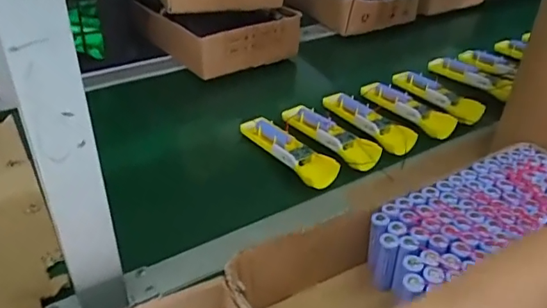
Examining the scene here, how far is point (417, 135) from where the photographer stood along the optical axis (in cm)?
67.5

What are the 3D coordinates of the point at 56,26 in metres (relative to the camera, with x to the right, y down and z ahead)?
(-0.131, -0.077, 0.291)

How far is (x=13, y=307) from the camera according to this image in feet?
1.496

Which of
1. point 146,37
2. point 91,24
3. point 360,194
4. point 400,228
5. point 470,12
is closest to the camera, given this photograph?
point 400,228

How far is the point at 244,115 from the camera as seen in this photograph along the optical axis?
87.1 cm

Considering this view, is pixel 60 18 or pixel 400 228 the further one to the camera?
pixel 400 228

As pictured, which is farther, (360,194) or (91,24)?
(91,24)

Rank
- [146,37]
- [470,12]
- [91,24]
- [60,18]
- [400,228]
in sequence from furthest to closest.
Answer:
[470,12]
[146,37]
[91,24]
[400,228]
[60,18]

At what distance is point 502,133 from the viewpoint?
2.096 ft

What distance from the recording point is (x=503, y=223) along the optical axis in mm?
473

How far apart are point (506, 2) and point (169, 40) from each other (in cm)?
75.2

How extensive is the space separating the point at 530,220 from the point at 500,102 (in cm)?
30.9

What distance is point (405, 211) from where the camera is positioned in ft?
1.580

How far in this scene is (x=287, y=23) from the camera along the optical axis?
31.61 inches

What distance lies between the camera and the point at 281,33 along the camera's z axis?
816 millimetres

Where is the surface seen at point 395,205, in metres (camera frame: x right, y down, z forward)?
(0.124, 0.052, 0.489)

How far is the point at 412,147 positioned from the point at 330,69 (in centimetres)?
36.9

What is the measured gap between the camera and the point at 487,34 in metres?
1.059

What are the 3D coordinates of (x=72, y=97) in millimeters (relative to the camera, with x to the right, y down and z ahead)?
(-132, -37, 316)

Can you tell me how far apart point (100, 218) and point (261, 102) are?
542 mm

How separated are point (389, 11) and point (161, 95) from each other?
45.1cm

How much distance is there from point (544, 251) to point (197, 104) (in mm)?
600
